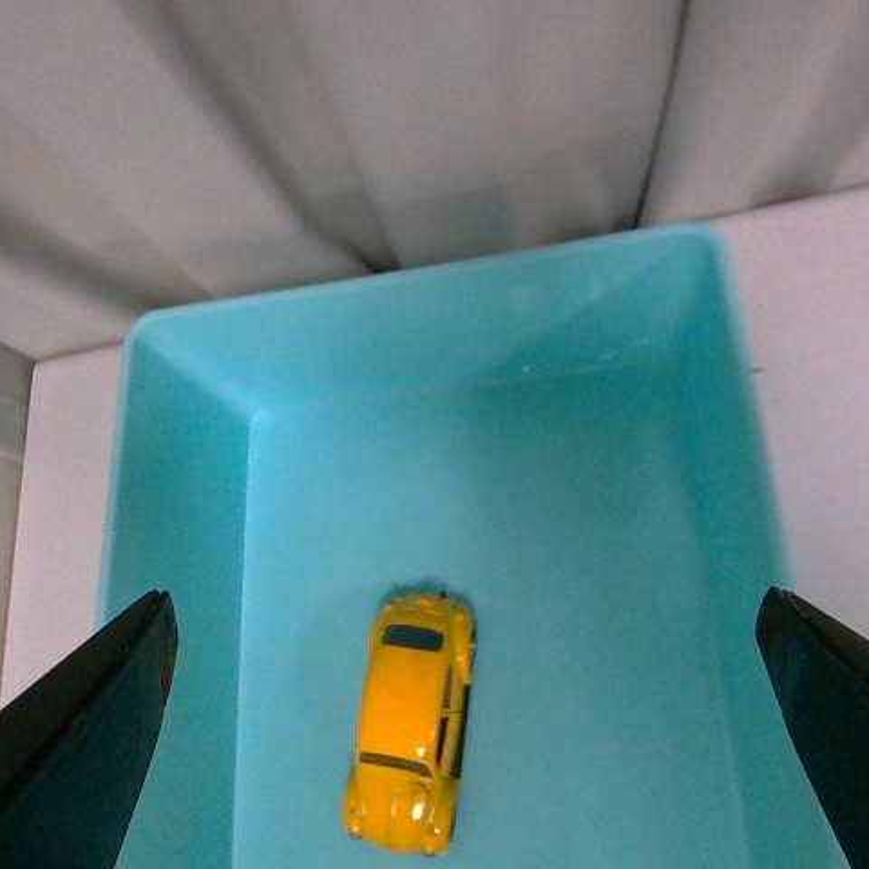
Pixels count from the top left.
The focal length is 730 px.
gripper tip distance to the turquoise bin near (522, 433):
26.0 centimetres.
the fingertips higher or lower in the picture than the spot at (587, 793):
Higher.
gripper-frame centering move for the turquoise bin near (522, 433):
5.6 centimetres right, 10.3 centimetres down.
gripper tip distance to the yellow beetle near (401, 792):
22.1 centimetres.
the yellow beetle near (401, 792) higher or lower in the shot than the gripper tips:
Lower.
